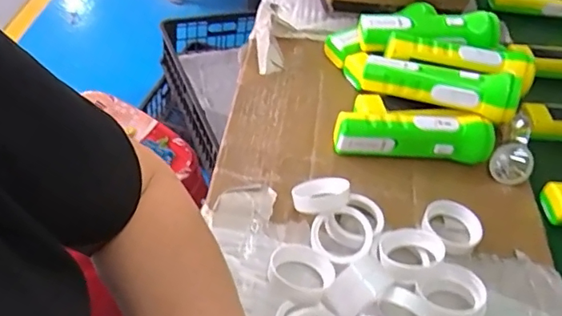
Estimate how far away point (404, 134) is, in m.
0.522
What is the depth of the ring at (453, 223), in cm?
48.1
